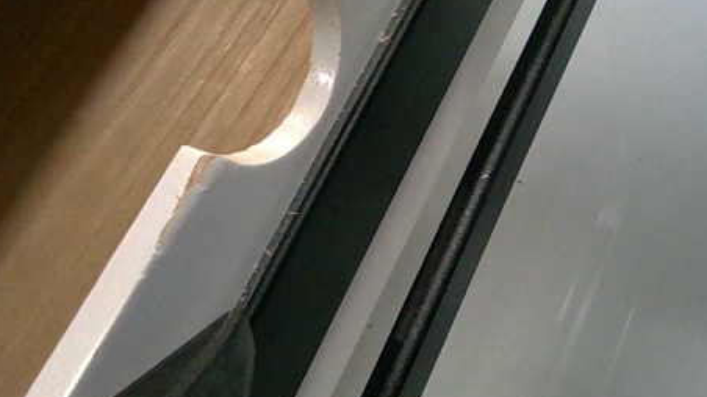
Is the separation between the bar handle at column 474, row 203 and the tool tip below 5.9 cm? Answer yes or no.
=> yes
